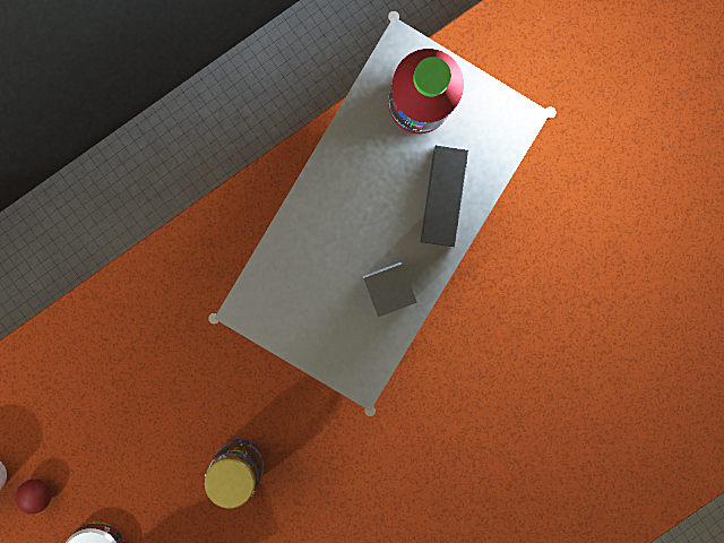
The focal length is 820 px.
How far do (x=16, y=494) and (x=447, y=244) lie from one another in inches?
29.70

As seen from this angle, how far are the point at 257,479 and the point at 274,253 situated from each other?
1.403 feet

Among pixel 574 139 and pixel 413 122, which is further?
pixel 574 139

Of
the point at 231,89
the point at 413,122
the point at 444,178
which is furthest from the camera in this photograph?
the point at 231,89

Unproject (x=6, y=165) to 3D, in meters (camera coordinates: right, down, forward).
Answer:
(-0.691, -0.205, 1.593)

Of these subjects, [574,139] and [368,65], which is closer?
[368,65]

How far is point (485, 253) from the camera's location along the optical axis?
3.888 ft

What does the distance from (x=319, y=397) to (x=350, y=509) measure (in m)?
0.171

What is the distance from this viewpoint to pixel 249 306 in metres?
0.808

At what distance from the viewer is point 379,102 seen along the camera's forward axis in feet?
2.628

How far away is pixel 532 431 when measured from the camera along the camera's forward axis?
3.926 ft

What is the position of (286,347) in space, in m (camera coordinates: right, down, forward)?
(-0.074, 0.075, 0.810)

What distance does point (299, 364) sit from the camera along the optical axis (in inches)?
31.92

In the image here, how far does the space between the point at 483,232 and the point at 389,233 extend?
1.331 ft

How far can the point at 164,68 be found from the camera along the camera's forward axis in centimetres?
166.7

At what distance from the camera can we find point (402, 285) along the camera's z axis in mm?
769

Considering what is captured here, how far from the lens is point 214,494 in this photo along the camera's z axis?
1.089 m
